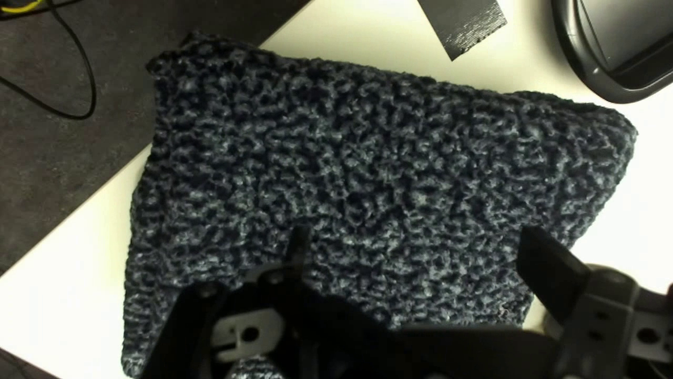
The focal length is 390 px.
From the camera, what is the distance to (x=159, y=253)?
10.47 inches

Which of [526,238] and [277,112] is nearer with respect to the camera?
[526,238]

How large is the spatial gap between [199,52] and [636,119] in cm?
37.8

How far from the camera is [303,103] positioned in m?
0.238

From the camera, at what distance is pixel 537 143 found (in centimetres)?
22.6

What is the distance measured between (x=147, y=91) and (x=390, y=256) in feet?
3.770

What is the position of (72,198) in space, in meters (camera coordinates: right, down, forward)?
(-0.921, 0.027, 1.334)

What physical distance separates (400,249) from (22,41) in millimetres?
1324

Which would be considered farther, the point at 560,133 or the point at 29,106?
the point at 29,106

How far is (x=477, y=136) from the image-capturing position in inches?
9.03

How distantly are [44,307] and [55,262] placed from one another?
0.074m

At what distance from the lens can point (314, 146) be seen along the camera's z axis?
244 millimetres

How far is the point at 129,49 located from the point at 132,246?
3.399 feet

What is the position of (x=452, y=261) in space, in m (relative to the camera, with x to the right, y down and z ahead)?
(0.075, 0.047, 0.256)

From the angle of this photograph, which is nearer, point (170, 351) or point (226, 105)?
point (170, 351)

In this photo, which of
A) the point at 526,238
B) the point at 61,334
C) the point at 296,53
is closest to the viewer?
the point at 526,238

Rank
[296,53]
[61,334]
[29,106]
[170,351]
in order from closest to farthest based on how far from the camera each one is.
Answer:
[170,351], [296,53], [61,334], [29,106]

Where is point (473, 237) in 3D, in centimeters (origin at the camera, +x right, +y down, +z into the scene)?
(8.7, 3.0, 24.9)

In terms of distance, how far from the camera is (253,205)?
0.259 m

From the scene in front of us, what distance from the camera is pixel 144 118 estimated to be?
1.206 meters

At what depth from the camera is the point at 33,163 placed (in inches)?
49.88

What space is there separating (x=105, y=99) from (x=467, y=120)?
4.100 feet

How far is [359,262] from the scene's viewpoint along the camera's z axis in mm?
265
